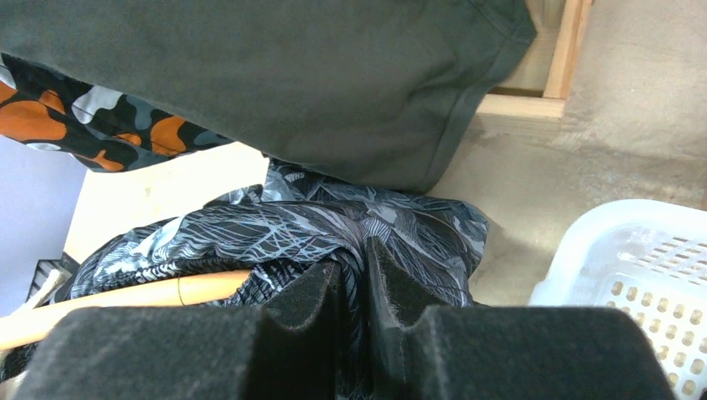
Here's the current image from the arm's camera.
(1) How distant is the dark printed cloth at (x=293, y=222) from the gripper fingertips?
Solution: Estimated at 27 mm.
(2) In order to align with the white basket at (x=629, y=262), should the arm translate left or right?
Solution: Right, judging by the image.
(3) Moving forward 90 mm along where it's aimed, does the hand stay short of the white basket at (x=629, y=262)?
Solution: nope
(4) how far the fabric at (x=344, y=83) from gripper fingers
Solution: Looks like 117 mm.
